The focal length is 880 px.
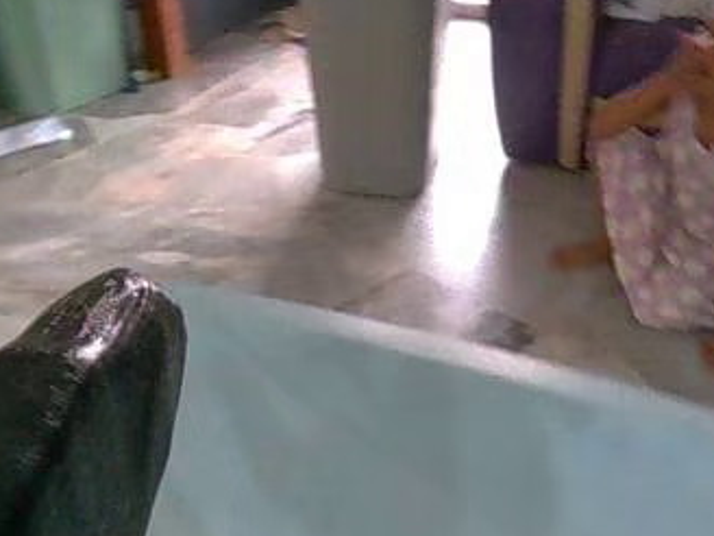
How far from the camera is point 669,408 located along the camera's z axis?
346 mm

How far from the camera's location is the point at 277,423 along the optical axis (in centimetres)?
41.4

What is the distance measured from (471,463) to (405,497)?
0.038 metres

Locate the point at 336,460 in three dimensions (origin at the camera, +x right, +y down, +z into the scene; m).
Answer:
(-0.009, 0.088, 0.407)

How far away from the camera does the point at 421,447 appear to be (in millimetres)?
386

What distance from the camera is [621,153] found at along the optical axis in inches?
54.24

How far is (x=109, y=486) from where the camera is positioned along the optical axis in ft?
0.261

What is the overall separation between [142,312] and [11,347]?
0.013 meters

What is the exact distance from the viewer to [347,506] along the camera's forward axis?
41.2cm

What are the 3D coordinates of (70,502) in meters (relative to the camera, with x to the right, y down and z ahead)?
(-0.022, 0.018, 0.071)

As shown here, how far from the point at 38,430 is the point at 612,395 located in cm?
31.1

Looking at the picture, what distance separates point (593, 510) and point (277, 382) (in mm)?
149

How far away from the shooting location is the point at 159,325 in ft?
0.312

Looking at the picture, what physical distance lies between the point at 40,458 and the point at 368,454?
0.339m

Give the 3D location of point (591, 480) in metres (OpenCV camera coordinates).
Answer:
(0.096, 0.087, 0.359)

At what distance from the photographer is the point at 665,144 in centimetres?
135.2

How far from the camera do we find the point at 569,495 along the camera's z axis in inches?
14.35
